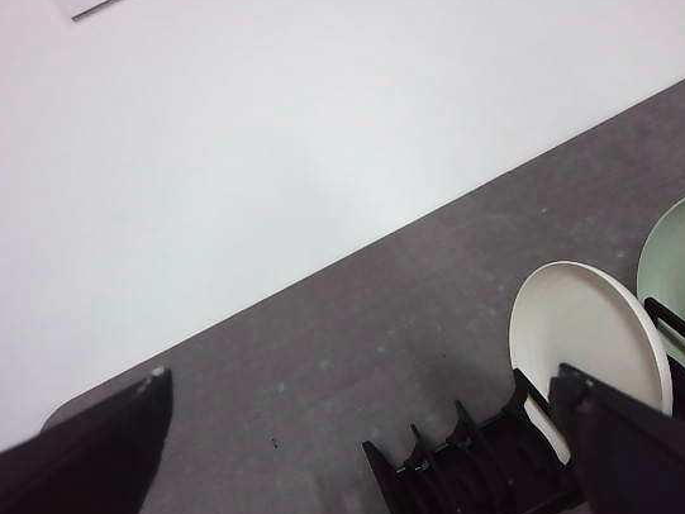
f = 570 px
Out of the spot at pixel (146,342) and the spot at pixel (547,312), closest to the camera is the spot at pixel (547,312).
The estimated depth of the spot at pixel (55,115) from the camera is 72.2 cm.
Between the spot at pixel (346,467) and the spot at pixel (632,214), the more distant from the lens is the spot at pixel (632,214).
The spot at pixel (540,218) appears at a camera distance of 85.3 cm.
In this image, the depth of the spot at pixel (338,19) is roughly 76.2 cm.
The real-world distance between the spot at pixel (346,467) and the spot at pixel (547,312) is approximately 28.4 cm.
